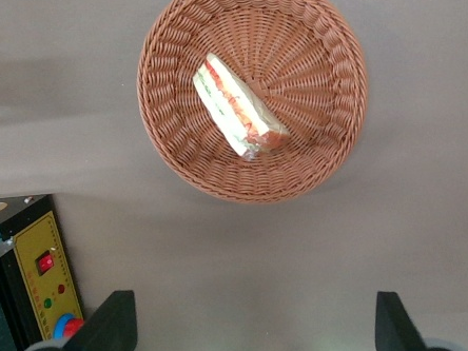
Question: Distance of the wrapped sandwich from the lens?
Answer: 46 centimeters.

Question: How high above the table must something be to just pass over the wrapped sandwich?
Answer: 13 centimeters.

